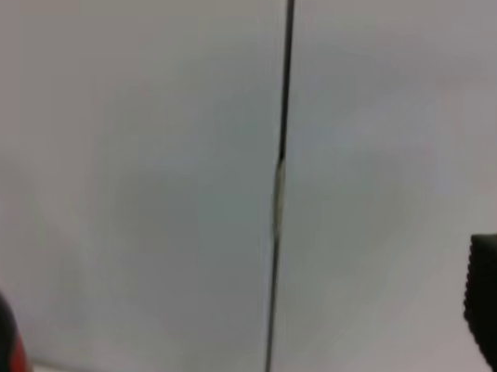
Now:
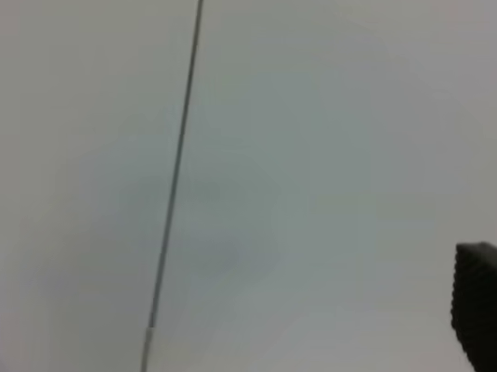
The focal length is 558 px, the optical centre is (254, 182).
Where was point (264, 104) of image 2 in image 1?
out of view
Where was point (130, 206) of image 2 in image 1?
out of view
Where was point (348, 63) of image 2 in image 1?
out of view
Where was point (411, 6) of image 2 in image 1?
out of view
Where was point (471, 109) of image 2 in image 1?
out of view
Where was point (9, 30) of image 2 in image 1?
out of view
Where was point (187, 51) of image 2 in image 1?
out of view
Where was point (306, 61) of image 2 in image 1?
out of view
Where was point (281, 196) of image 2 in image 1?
out of view
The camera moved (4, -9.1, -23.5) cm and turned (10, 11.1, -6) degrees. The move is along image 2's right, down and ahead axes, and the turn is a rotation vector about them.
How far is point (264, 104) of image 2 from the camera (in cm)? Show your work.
In image 1: out of view, so can't triangulate
Depth ≈ 35.9 cm
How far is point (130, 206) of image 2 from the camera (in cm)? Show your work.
In image 1: out of view, so can't triangulate
Depth ≈ 35.1 cm
